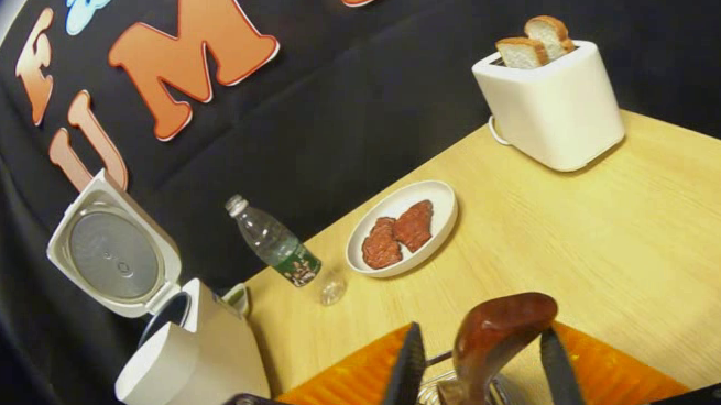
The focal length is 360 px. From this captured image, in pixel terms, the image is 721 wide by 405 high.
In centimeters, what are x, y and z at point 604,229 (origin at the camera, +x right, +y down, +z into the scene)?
(23.7, 3.6, 28.7)

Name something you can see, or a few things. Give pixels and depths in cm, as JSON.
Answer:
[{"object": "wooden spoon", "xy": [489, 351], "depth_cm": 11.5}]

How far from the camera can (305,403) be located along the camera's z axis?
0.094 meters

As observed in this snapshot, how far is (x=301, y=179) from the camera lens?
2.564 feet

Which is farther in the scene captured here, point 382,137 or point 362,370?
point 382,137

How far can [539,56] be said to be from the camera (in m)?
0.317

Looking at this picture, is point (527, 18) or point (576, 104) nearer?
point (576, 104)

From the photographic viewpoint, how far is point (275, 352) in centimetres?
49.6

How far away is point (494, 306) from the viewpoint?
116 mm

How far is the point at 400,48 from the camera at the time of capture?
656 mm

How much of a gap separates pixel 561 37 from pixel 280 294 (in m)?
0.646

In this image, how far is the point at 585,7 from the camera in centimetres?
57.5

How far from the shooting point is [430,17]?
0.620 m

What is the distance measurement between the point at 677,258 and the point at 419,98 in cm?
61.0

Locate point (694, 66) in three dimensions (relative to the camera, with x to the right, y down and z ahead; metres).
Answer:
(0.694, -0.334, 0.447)

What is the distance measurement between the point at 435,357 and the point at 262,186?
0.588 meters

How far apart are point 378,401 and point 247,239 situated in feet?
1.336

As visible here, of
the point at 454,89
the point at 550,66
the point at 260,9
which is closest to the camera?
the point at 550,66
